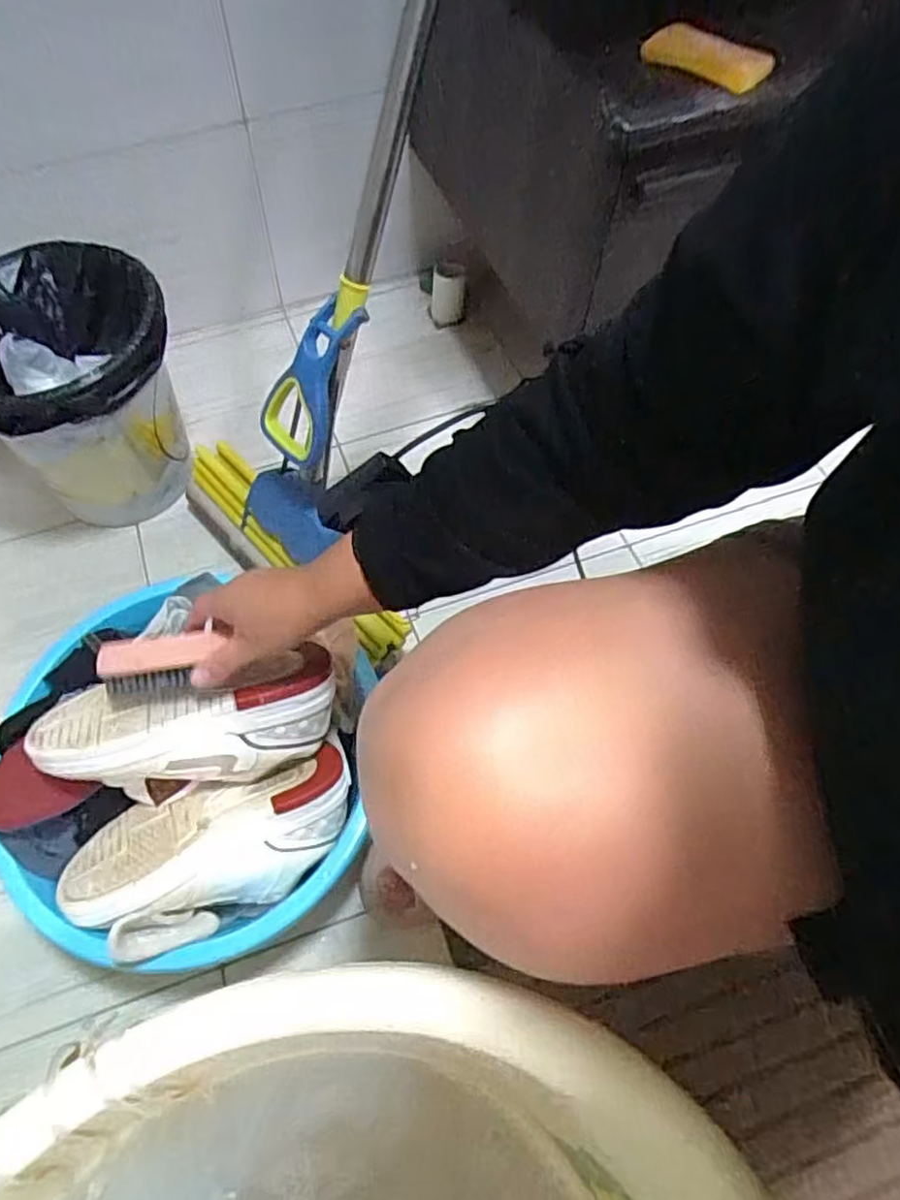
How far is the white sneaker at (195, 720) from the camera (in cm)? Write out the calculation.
Opposite edges: (24, 751), (335, 694)
Real size parallel to the image plane ≈ 27.5 cm
Apparent size = √((335 - 24)² + (751 - 694)²) = 316 px
Focal length ≈ 690 px
Depth = focal length × real size / apparent size = 690 × 27.5 / 316 = 60.0 cm
